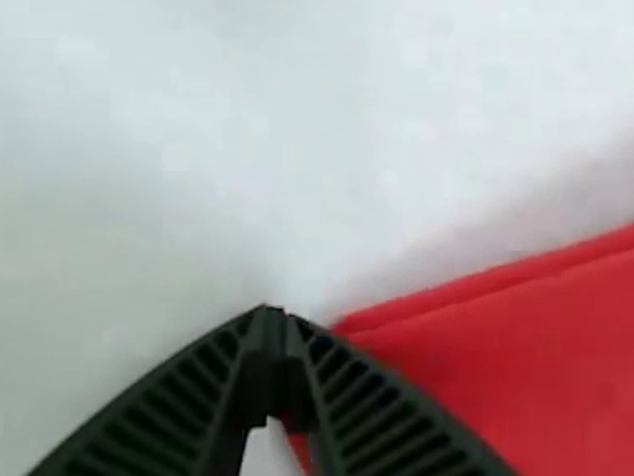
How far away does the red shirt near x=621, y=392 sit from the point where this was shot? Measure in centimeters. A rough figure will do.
14 centimeters.
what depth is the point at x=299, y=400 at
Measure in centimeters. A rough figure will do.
11 centimeters.
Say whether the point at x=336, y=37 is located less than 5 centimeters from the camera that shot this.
No.
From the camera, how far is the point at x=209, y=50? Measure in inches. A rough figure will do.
5 inches.
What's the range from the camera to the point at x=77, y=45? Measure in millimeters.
119 millimeters.
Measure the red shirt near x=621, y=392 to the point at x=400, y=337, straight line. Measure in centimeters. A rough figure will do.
4 centimeters.
